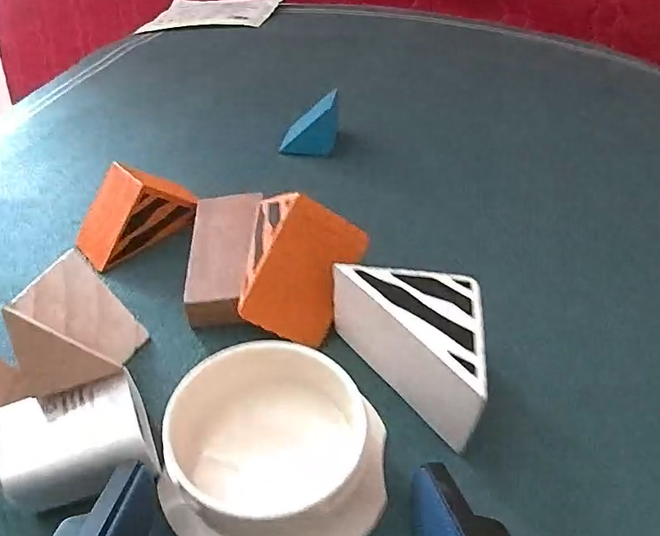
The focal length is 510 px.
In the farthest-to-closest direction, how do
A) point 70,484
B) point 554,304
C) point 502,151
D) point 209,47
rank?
point 209,47 > point 502,151 > point 554,304 > point 70,484

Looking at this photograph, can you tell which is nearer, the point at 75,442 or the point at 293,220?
the point at 75,442

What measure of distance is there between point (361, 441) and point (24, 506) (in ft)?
0.303

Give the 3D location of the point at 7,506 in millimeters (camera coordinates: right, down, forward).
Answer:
(-95, 68, 115)

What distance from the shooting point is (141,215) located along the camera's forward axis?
19.1 centimetres

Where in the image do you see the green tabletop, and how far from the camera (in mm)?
(646, 272), 188 mm

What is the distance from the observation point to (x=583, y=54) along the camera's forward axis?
0.411 m

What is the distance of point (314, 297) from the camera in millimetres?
157

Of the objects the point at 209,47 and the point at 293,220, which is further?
the point at 209,47

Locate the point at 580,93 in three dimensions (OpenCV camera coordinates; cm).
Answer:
(18.8, -13.6, 33.3)

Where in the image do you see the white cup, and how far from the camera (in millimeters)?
(269, 437), 123 millimeters

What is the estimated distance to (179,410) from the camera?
0.118 metres

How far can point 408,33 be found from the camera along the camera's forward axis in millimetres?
422

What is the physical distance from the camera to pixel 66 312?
148 millimetres

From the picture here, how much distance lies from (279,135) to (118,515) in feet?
0.731

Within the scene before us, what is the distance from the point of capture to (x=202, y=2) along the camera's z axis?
52.5cm

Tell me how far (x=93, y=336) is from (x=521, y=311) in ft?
0.483

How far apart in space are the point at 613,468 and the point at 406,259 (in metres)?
0.106

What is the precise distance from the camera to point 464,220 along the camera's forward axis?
0.211m
